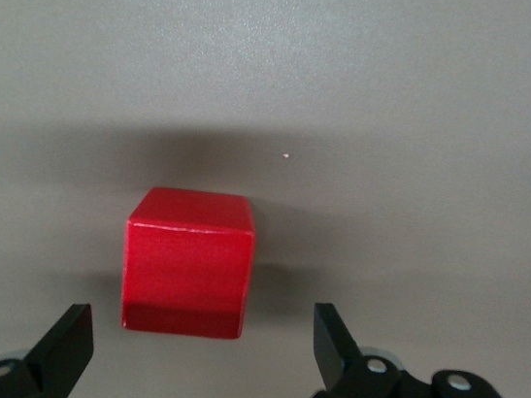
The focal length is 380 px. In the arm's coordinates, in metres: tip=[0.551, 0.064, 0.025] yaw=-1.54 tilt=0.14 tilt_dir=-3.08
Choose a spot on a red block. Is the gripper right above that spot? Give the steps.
Red block: at (187, 260)
Going straight down, the gripper lands at: (203, 312)
Offset right in the picture ≈ -0.004 m
Offset up in the picture ≈ 0.029 m
Picture right, in the arm's axes = (cos(yaw), sin(yaw)) = (cos(-1.54), sin(-1.54)) = (0.031, -1.000)
Picture up, in the arm's axes = (-sin(yaw), cos(yaw)) = (1.000, 0.031)
Move = offset right · picture right + offset up · picture up = -0.004 · (0.031, -1.000) + 0.029 · (1.000, 0.031) = (0.029, 0.005) m
New position = tip + move = (0.551, 0.064) + (0.029, 0.005) = (0.580, 0.069) m
Length of the move = √(0.029² + 0.005²) = 0.029 m
Lined up (within 0.02 m)? 0.029 ≥ 0.02, so no
